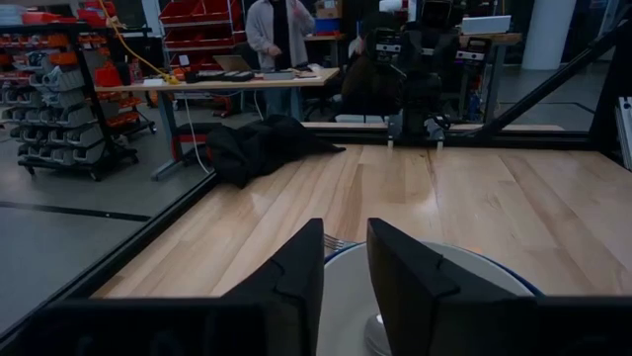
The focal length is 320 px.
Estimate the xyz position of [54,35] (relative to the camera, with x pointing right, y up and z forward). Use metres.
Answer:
(-2.115, 1.171, 2.538)

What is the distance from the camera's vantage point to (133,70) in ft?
9.323

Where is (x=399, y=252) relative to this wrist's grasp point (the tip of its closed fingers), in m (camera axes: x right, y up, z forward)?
(0.010, 0.001, -0.030)

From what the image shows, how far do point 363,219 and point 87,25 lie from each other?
10.587ft

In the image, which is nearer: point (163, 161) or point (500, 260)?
point (500, 260)

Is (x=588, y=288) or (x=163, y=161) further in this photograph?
(x=163, y=161)

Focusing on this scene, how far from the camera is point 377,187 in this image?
56.7 centimetres

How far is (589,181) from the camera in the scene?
1.775 feet

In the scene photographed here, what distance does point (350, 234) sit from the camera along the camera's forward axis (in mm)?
437

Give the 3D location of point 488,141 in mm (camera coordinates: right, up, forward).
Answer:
(388, 90, 727)

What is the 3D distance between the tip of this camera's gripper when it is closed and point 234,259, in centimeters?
33.2

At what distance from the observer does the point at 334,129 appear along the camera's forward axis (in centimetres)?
86.5

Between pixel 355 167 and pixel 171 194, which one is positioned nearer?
pixel 355 167

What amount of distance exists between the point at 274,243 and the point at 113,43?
3.307m

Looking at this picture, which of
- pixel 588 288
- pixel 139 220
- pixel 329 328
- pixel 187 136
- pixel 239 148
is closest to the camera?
pixel 329 328

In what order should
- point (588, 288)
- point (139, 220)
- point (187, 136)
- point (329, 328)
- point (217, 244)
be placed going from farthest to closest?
point (187, 136) > point (139, 220) > point (217, 244) > point (588, 288) > point (329, 328)

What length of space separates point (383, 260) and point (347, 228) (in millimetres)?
365

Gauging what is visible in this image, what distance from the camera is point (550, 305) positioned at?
36 mm

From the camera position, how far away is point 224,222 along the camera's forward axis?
1.606 feet

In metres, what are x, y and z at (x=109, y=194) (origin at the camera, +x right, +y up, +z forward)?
(-1.664, -0.103, 2.519)

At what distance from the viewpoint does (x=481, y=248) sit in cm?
39.2

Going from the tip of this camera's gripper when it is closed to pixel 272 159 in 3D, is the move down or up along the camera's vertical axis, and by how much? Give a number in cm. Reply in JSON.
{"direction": "up", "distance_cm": 6.5}

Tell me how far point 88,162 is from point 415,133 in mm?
3067

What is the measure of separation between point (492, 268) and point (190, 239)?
0.377m

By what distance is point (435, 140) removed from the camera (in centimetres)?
74.3

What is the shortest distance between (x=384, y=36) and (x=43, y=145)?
3497mm

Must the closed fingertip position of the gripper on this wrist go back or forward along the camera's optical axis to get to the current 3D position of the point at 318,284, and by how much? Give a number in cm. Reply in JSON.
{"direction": "back", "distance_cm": 2.8}
